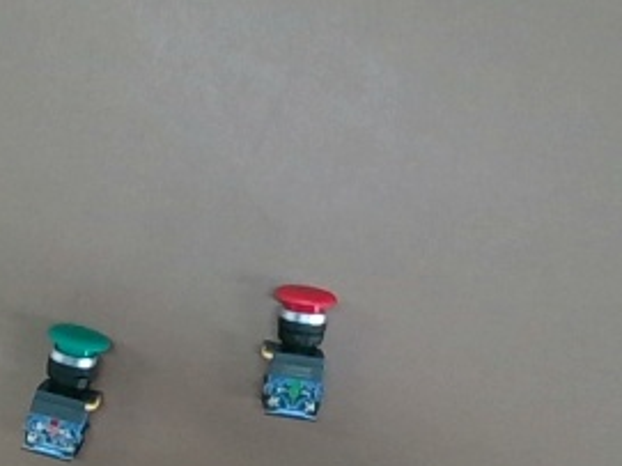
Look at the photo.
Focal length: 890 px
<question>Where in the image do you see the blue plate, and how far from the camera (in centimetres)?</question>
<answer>no blue plate in this image</answer>
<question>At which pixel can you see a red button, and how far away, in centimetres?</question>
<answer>299,352, 54 cm</answer>
